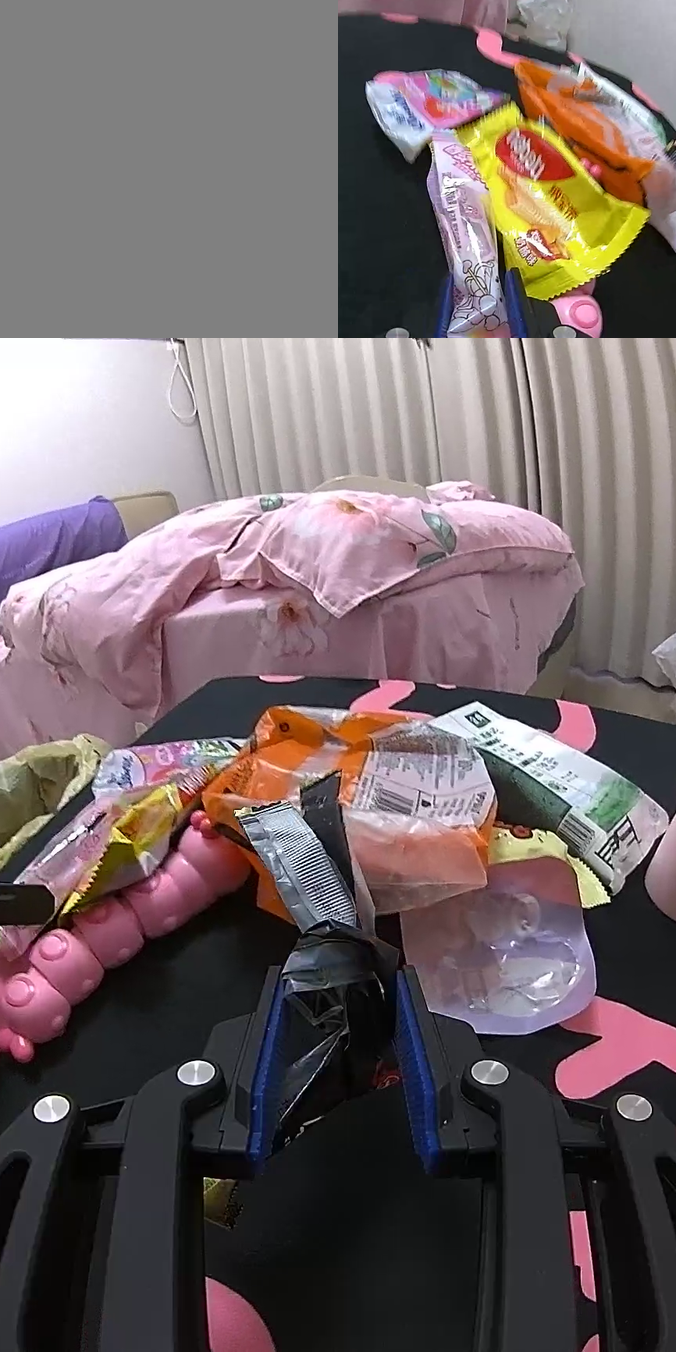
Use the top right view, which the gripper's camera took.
distance camera to the desk located at (x=364, y=190)	145 millimeters
further back: the long pale pink wrapper located at (x=468, y=238) or the yellow snack bag located at (x=552, y=200)	the yellow snack bag
distance camera to the spot at pixel (x=627, y=113)	280 millimeters
